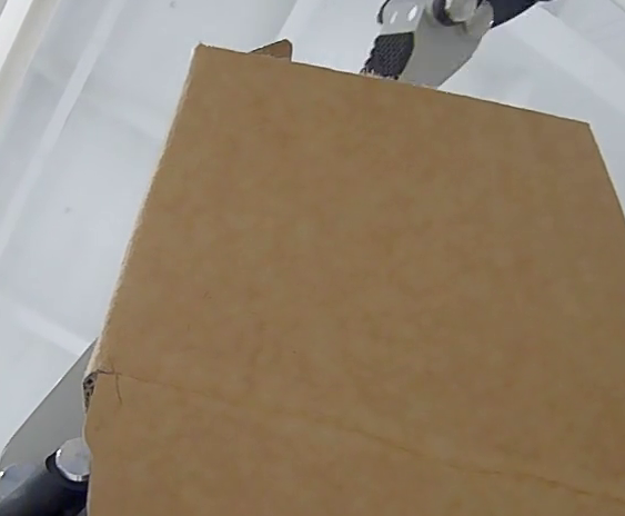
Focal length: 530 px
Camera-to-point at column 108, row 179 range? A rough figure will do. Answer in a sentence.
I'd estimate 286 centimetres.
If I'm looking through this camera, how far away is the point at column 21, row 281? A rough figure will do. Tell me briefly.
Approximately 276 centimetres.
Who's closer to the camera, the point at column 21, row 236 or the point at column 594, row 95? Tell me briefly.
The point at column 21, row 236.
In three-dimensional space, how far apart are the point at column 78, row 310 and the point at column 108, row 179? A rough figure will do. Answer in a sentence.
That's roughly 78 centimetres.
What's the z-distance of the point at column 19, row 278 from the camera? A rough figure will do. Tell me briefly.
About 275 centimetres.
Can you tell how far the point at column 565, row 66 is from the camera? A rough figure will do. Tell me briefly.
Roughly 343 centimetres from the viewpoint.
Tell me if the point at column 78, row 310 is beyond 160 centimetres from the camera. Answer yes or no.
yes
I'm wondering how far the point at column 19, row 278 is from the point at column 565, row 66. A rough figure will do. Tell me briefly.
About 332 centimetres, straight-line.
